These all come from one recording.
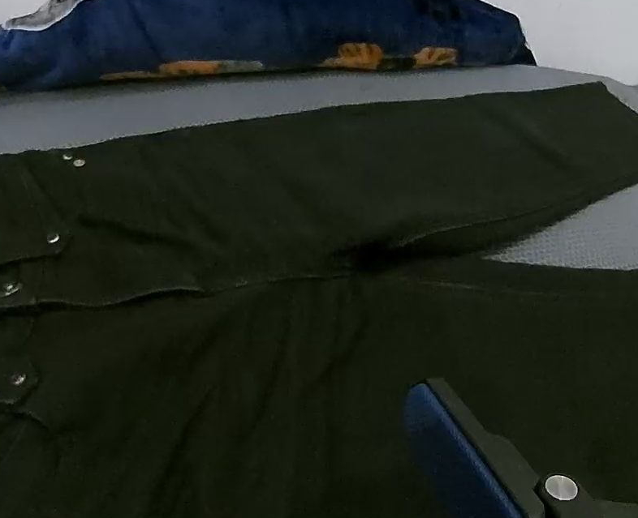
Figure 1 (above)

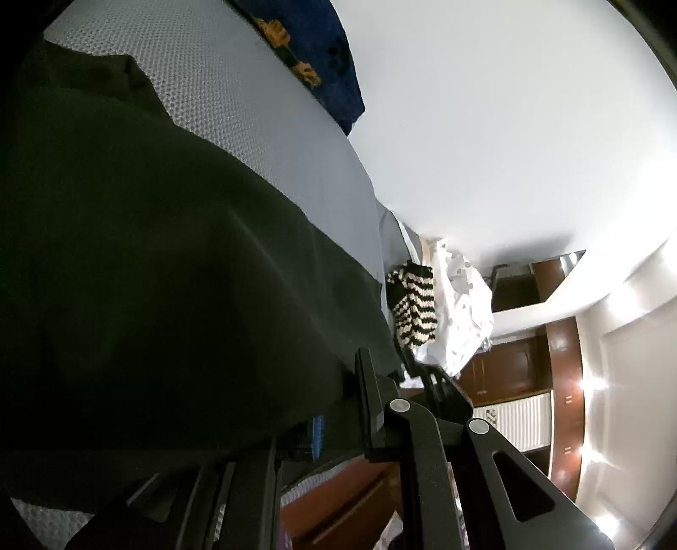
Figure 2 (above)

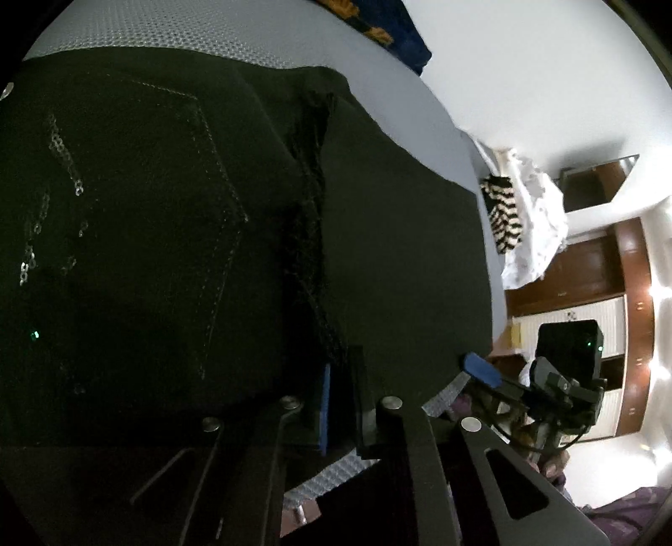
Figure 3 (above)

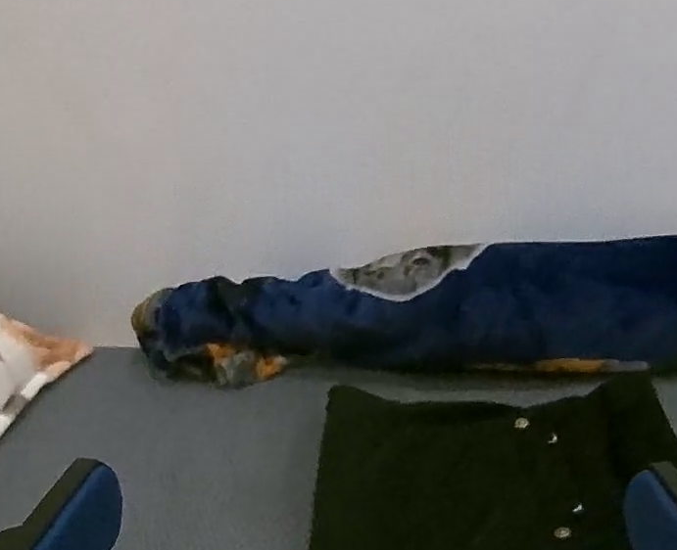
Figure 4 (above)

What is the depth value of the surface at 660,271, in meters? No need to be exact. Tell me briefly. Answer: Looks like 0.51 m.
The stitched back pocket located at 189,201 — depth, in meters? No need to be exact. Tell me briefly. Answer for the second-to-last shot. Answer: The depth is 0.08 m.
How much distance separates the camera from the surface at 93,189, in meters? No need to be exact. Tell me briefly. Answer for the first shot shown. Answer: Roughly 0.34 m from the viewpoint.
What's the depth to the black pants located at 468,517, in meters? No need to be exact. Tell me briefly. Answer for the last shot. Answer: The depth is 0.35 m.
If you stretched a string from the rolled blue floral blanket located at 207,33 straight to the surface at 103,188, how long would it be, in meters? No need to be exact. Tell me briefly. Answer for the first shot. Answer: About 0.23 m, straight-line.
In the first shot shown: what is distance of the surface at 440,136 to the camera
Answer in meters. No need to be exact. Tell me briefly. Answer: About 0.45 m.
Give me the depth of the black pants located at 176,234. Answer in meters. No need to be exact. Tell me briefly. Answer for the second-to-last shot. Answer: Looks like 0.07 m.
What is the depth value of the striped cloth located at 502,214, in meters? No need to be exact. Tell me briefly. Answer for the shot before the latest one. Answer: Approximately 0.70 m.
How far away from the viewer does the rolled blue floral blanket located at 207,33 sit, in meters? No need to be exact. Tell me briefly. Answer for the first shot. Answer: The depth is 0.47 m.
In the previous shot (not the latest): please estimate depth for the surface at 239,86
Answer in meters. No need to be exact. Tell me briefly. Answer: Approximately 0.09 m.
